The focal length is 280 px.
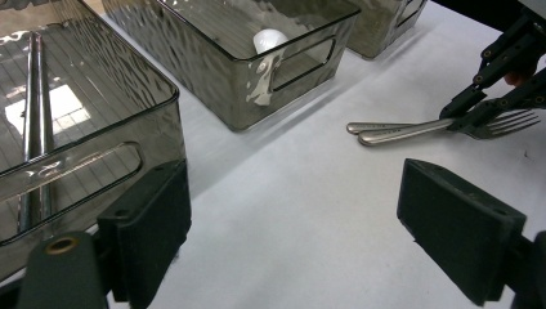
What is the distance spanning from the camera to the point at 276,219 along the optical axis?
8.16 inches

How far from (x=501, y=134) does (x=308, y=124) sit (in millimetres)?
210

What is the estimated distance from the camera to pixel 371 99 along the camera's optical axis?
30.4 cm

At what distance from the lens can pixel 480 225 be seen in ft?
0.212

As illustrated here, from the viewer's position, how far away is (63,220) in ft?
0.531

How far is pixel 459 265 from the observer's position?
7.2cm

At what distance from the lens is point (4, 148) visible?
0.211 meters

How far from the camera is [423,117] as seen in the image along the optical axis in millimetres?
297

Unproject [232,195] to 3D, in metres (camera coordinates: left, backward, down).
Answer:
(0.031, -0.215, 0.031)

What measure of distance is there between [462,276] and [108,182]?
21.6 cm

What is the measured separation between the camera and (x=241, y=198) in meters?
0.214

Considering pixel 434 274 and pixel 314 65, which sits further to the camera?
pixel 314 65

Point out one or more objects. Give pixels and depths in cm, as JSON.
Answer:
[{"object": "steel fork", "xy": [480, 133], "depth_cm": 29.0}]

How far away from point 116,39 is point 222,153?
0.113 metres

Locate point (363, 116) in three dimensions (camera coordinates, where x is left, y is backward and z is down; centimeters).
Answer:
(-9.3, -28.7, -3.9)

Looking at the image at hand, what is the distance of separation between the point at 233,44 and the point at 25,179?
25.8 cm

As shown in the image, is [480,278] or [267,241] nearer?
[480,278]
